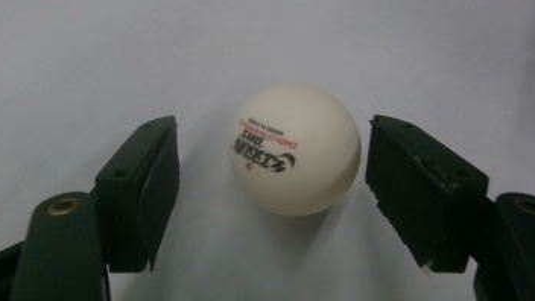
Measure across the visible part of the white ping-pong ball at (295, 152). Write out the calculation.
Real span ≈ 3.7 cm
Edge pixels: (295, 85), (295, 216)
Apparent span = 216 - 85 = 131 px
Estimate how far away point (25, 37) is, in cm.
14.0
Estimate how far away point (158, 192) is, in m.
0.078
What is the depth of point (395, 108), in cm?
14.3
